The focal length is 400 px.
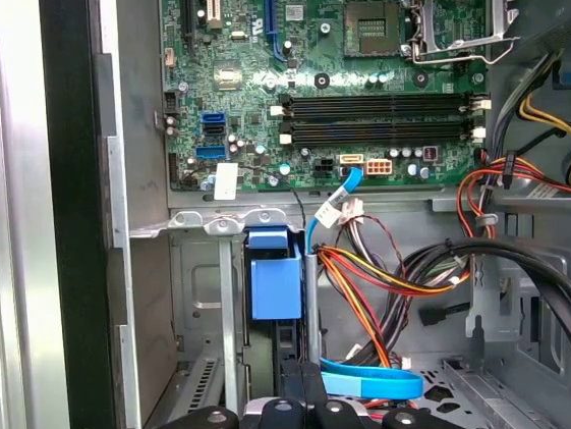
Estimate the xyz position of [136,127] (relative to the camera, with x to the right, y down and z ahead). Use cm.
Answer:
(-9.3, -5.4, 25.1)

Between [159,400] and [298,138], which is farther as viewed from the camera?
[298,138]

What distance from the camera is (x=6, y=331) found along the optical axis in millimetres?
327

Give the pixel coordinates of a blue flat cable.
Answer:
[370, 382]

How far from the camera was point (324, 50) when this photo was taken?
305 millimetres

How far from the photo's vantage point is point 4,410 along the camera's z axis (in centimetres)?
32.9

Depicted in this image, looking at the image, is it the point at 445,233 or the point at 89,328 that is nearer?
the point at 89,328

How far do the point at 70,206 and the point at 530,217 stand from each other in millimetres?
263

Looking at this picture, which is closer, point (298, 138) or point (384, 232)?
point (298, 138)

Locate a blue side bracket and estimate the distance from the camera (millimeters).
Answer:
(274,286), 171 millimeters

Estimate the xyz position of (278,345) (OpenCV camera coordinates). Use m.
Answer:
(-0.003, 0.058, 0.177)

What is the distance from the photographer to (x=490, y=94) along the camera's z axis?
0.975 feet

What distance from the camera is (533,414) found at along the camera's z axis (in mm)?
257

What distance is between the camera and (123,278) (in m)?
0.16

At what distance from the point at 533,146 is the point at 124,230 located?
12.32 inches

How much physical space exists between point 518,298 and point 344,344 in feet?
0.44

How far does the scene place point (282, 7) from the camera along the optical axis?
0.30m

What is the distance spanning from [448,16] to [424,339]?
254mm

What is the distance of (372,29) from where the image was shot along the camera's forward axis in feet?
1.00
